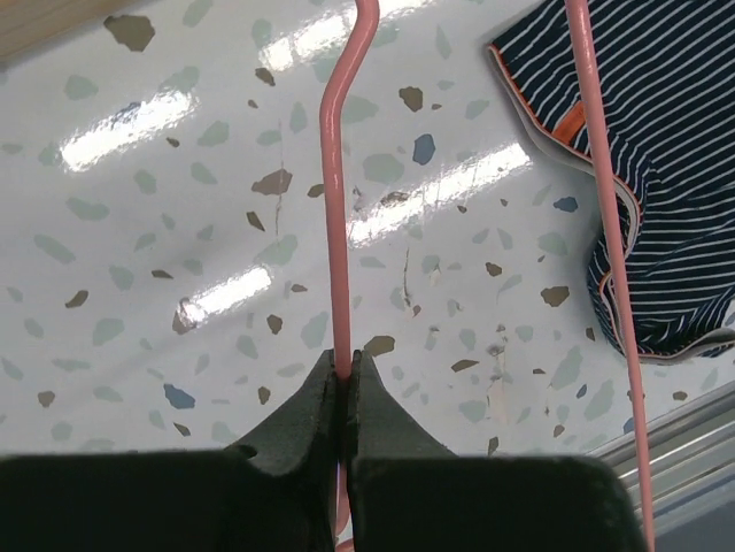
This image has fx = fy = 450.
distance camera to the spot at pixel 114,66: 20 cm
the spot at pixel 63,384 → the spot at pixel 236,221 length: 14 cm
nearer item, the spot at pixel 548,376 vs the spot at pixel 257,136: the spot at pixel 257,136
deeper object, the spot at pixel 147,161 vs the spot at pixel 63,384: the spot at pixel 63,384
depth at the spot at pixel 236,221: 23 cm
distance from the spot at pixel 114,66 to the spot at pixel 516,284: 24 cm
